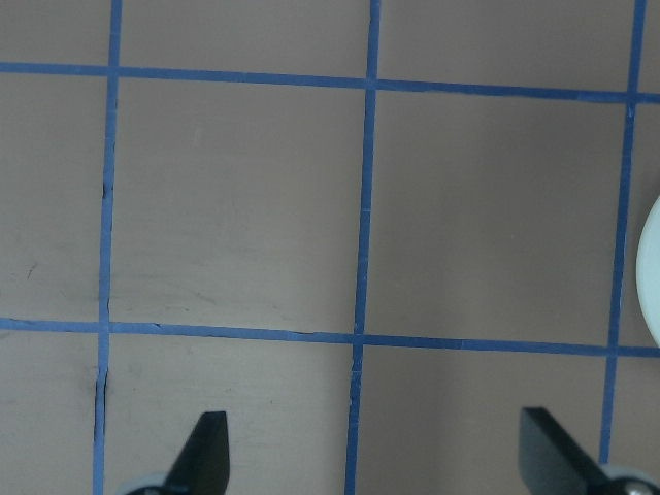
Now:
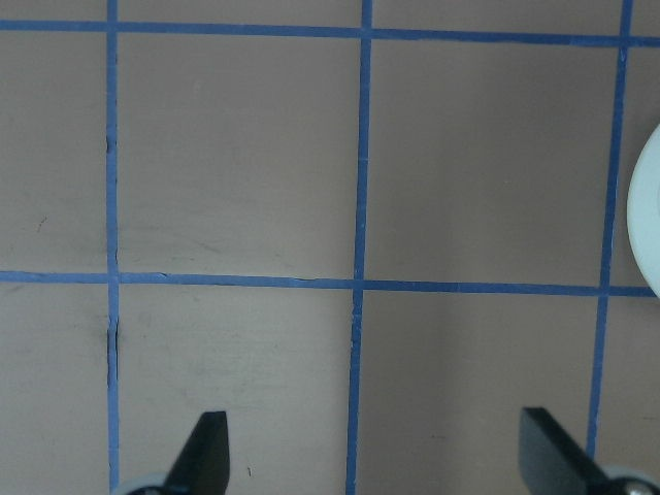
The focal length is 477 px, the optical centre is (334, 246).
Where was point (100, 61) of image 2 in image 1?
[100, 105]
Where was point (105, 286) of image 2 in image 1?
[95, 335]
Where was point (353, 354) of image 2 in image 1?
[351, 412]
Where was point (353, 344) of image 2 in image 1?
[352, 402]
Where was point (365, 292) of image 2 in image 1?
[365, 347]
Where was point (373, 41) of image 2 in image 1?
[378, 92]
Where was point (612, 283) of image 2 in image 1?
[620, 342]
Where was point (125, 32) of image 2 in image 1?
[126, 77]
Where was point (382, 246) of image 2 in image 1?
[383, 300]
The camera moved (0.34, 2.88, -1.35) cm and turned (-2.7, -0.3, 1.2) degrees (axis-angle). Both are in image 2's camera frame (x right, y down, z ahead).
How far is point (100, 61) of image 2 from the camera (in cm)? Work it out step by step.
Match in image 1: (100, 105)
Lens distortion: small
Without the rotation = (100, 105) rotated by (2.7, 0.3, -1.2) degrees = (96, 86)
Shift in y = 86 - 61 = 25 px
Pixels from centre = 86 - 246 = -160 px
Depth = (focal length * move down - pixels from centre * move ahead) / shift = (477 * 2.88 - (-160) * (-1.35)) / 25 = (1373.76 - 216) / 25 = 1157.76 / 25 = 46.3 cm
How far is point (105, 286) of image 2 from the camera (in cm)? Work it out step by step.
Match in image 1: (95, 335)
Lens distortion: small
Without the rotation = (95, 335) rotated by (2.7, 0.3, -1.2) degrees = (102, 317)
Shift in y = 317 - 286 = 31 px
Pixels from centre = 317 - 246 = 71 px
Depth = (focal length * move down - pixels from centre * move ahead) / shift = (477 * 2.88 - 71 * (-1.35)) / 31 = (1373.76 - (-95.85)) / 31 = 1469.61 / 31 = 47.4 cm
